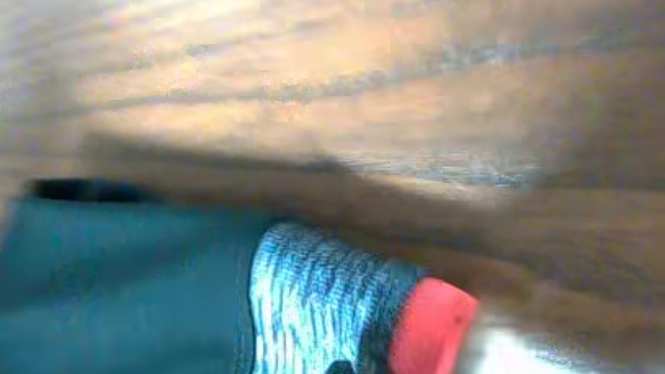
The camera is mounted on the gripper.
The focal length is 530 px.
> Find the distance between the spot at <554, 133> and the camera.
around 9.9 cm
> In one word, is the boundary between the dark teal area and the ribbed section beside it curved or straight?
Curved
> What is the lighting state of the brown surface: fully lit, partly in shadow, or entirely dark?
Partly in shadow
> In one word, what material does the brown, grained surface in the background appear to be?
Wood
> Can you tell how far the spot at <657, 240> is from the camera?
around 8.9 cm
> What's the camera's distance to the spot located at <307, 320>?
around 12.3 cm
